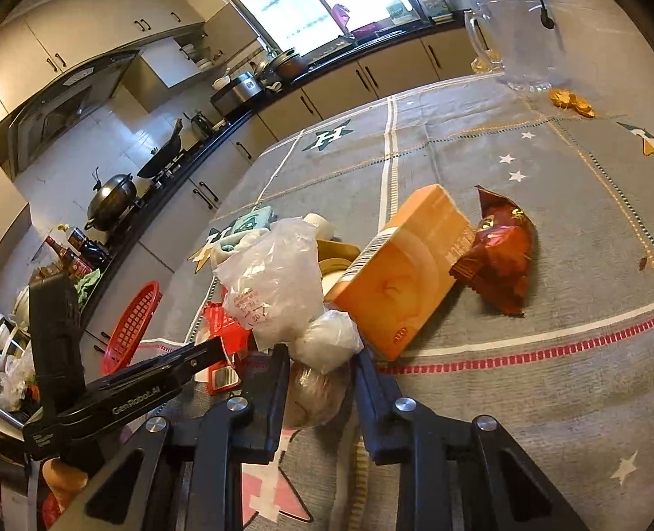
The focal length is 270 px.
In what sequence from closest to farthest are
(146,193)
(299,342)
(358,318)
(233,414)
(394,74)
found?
(233,414), (299,342), (358,318), (394,74), (146,193)

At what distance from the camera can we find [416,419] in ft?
0.222

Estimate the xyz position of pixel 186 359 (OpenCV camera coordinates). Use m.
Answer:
(-0.098, 0.065, 0.164)

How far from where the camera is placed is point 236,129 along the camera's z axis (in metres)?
1.366

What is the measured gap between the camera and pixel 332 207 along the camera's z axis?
0.925 ft

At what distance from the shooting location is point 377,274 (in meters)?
0.131

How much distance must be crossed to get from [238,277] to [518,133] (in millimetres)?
300

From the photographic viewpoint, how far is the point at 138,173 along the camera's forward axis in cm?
116.2

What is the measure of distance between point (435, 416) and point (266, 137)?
1795 mm

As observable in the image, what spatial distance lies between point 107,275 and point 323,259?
918 mm

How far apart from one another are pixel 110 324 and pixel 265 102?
150.4 cm

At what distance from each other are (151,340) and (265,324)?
0.298 meters

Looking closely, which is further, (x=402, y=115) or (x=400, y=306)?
(x=402, y=115)

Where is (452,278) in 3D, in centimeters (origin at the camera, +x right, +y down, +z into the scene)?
(7.1, 0.7, 14.2)

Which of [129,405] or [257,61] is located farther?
[257,61]

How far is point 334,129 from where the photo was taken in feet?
1.526

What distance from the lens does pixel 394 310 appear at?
0.132 metres

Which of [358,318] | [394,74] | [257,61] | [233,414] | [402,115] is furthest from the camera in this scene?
[257,61]

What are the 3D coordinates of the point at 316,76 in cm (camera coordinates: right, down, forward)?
(-4.7, -108.3, 127.8)

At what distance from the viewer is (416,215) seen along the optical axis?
0.143m

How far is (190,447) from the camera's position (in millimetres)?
58

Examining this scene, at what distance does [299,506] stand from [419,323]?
0.123 meters
